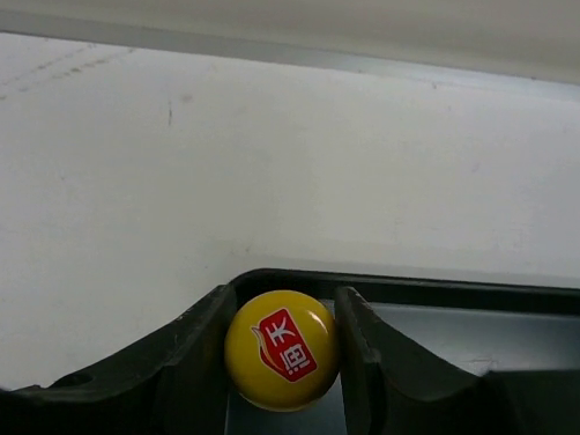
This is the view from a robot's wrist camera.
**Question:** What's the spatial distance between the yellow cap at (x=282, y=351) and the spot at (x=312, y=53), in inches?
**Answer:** 13.6 in

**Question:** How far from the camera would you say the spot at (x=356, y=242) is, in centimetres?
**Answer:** 34.6 cm

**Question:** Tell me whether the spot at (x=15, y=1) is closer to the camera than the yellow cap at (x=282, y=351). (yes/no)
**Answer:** no

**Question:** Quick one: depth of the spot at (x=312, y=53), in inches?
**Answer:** 16.2 in

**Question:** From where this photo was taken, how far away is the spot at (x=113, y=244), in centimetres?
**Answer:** 34.3 cm

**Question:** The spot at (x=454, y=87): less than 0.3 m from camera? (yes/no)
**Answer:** no

